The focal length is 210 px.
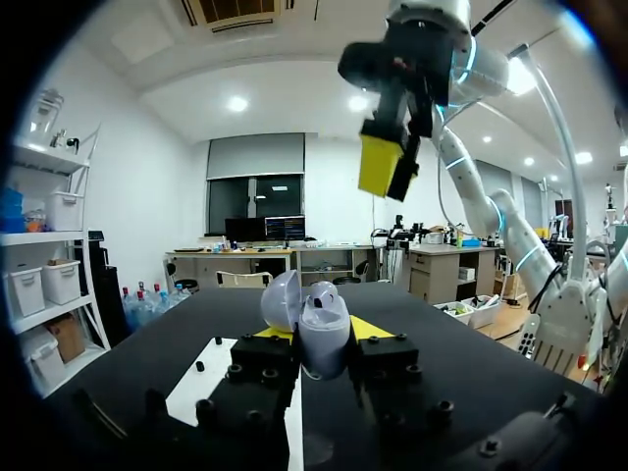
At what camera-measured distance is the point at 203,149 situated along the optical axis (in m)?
2.754

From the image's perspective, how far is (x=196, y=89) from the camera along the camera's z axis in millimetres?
1398

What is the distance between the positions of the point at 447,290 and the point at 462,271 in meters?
0.331

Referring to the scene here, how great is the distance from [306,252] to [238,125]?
206.8 centimetres

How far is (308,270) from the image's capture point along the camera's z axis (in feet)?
8.540

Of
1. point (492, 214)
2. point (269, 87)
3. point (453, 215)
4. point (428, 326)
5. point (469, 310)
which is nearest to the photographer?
point (428, 326)

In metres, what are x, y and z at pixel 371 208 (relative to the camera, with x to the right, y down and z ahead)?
(0.712, -0.462, 2.989)

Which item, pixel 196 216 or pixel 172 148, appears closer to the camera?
pixel 172 148

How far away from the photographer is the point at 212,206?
113.56 inches

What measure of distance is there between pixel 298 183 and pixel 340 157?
29.48 inches

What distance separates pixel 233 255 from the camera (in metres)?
2.157

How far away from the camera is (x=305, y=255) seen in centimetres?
279.7

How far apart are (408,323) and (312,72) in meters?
2.085

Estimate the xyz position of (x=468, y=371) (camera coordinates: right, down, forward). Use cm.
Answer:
(19.8, 18.0, 18.5)

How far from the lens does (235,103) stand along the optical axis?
1.862m

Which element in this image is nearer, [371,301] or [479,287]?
[371,301]

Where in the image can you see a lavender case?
(322, 315)

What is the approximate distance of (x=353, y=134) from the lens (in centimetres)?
295.3
